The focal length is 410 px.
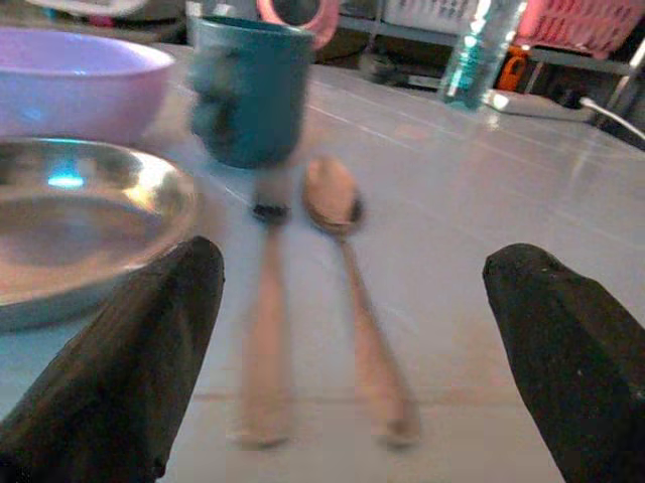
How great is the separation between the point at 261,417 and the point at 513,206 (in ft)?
0.911

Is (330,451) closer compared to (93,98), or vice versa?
(330,451)

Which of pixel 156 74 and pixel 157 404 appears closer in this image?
pixel 157 404

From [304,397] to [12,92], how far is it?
221 mm

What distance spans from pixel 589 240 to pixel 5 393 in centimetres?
34.9

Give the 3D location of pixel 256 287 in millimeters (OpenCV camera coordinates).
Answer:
(-32, 24, 190)

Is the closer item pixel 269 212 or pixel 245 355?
pixel 245 355

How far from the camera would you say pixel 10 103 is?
0.724 feet

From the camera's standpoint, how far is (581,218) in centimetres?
33.4

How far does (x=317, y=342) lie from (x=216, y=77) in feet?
0.592

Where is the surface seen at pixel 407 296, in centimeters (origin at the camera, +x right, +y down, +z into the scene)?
(4.3, 3.1, 20.7)

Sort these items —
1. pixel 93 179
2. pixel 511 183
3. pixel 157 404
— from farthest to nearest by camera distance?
pixel 511 183 > pixel 93 179 > pixel 157 404

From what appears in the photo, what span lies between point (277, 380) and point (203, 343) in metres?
0.069

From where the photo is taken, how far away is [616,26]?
0.740 metres

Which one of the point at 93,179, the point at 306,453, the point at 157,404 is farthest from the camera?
the point at 93,179

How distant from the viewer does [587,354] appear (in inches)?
2.55

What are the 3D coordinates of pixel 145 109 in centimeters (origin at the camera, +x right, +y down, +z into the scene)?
(-11.5, -8.2, 26.0)

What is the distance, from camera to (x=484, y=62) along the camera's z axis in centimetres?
58.5

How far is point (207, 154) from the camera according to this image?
0.308 m

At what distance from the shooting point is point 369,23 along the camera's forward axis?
70.6 centimetres

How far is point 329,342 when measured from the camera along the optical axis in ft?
0.554

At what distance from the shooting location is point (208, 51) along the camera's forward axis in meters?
0.256

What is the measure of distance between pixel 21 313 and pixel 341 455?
119mm
